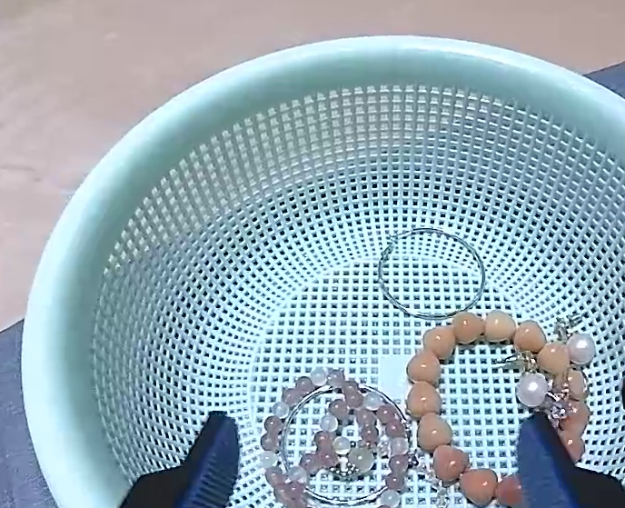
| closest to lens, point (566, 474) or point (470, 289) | point (566, 474) |
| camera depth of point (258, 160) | 21.2 cm |
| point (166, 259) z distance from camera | 19.3 cm |
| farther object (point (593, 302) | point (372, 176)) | point (372, 176) |
